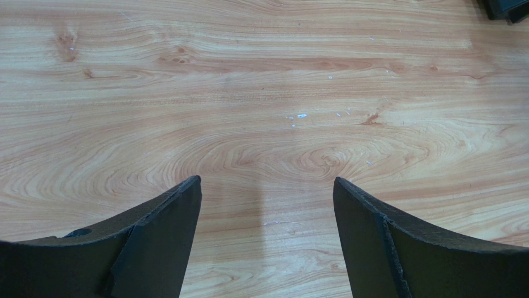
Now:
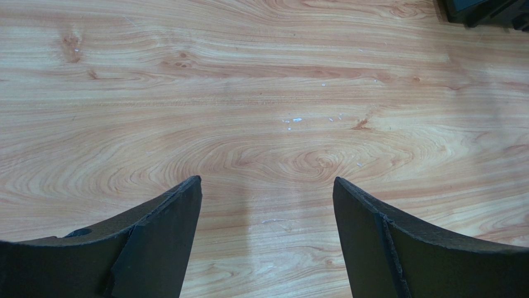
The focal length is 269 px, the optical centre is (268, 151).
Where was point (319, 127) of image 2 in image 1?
[326, 123]
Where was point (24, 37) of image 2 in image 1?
[19, 36]
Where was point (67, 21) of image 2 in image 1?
[62, 19]
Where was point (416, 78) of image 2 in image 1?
[434, 68]
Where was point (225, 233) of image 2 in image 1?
[225, 236]
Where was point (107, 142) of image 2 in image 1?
[104, 143]
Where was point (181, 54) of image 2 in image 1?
[179, 49]
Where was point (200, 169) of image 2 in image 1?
[199, 170]
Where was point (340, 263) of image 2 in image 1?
[345, 266]
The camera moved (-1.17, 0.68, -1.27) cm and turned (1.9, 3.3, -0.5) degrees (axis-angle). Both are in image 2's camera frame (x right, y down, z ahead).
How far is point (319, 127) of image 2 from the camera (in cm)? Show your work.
In image 1: (326, 123)
Lens distortion: small
Without the rotation = (326, 123) rotated by (-1.9, -3.3, 0.5) degrees = (310, 133)
Disparity in x = 310 − 319 = -9 px, too small to triangulate
Estimated depth ≈ 27.6 cm
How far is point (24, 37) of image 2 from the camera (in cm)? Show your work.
In image 1: (19, 36)
Lens distortion: small
Without the rotation = (19, 36) rotated by (-1.9, -3.3, 0.5) degrees = (-6, 38)
Disparity in x = -6 − 24 = -30 px
Pixels from centre = -6 − 268 = -274 px
Depth = (focal length × move right − pixels from centre × move ahead) ÷ disparity = (269 × (-1.17) − (-274) × (-1.27)) ÷ (-30) = (-314.73 − 347.98) ÷ (-30) = -662.71 ÷ (-30) = 22.1 cm
